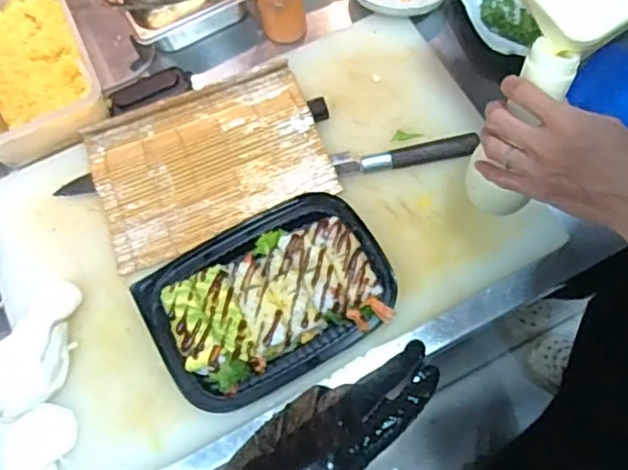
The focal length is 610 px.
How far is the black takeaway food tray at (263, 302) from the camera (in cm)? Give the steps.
Edges: (162, 360), (376, 239)
Actual span ≈ 26.7 cm
Span in the image = √((376 − 162)² + (360 − 239)²) = 246 px
Depth = focal length × actual span ÷ span in the image = 610 × 26.7 ÷ 246 = 66.2 cm
